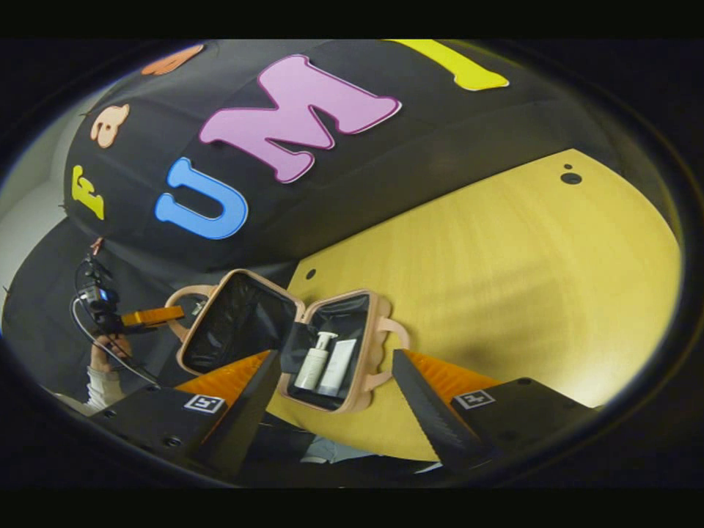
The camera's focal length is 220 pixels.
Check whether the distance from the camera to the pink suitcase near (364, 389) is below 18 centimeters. no
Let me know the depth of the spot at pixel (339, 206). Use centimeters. around 60.8 centimeters
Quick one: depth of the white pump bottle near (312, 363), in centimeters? around 44.5 centimeters
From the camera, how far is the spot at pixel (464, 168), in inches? around 17.5 inches
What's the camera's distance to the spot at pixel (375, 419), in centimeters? around 30.7 centimeters
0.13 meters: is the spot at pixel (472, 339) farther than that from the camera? yes
